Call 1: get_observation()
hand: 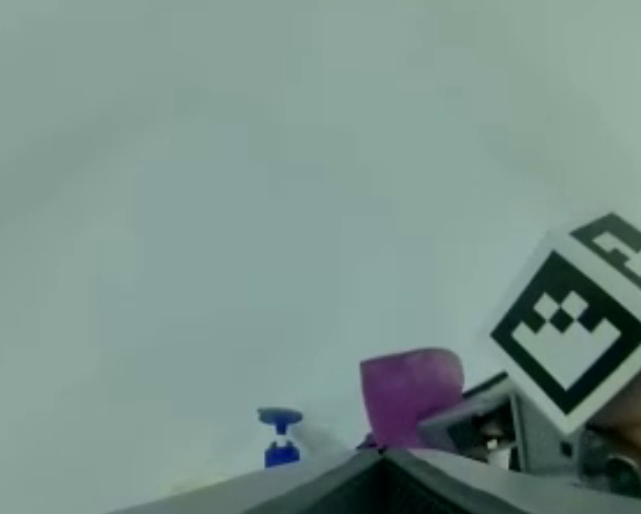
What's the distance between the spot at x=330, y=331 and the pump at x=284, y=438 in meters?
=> 0.115
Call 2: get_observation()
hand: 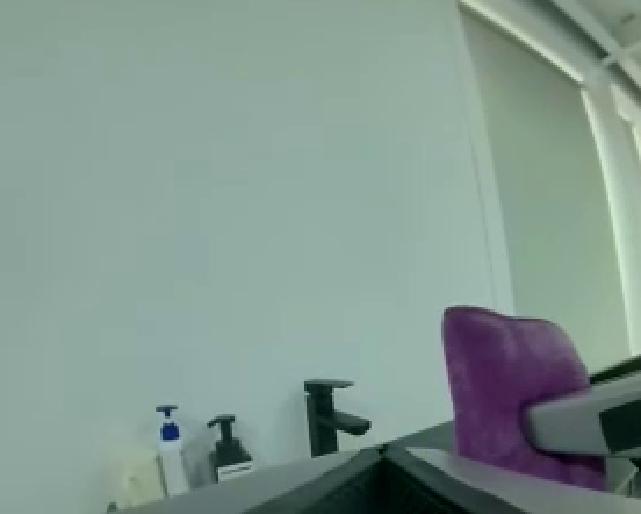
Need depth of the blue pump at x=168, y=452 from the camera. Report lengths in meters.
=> 0.538
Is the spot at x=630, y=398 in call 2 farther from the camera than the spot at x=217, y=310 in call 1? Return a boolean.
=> False
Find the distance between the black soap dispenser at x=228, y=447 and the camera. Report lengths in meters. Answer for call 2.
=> 0.601
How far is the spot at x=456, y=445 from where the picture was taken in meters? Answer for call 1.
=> 0.194
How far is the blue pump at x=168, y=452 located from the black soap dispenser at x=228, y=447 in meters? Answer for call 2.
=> 0.112
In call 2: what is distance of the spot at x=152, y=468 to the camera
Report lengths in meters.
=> 0.522
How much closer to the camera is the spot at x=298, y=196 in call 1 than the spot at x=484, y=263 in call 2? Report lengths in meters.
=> 0.656
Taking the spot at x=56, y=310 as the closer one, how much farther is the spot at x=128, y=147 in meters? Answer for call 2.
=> 0.096
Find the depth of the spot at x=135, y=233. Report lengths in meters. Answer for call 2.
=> 0.654
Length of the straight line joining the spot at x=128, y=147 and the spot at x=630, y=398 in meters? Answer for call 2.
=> 0.816
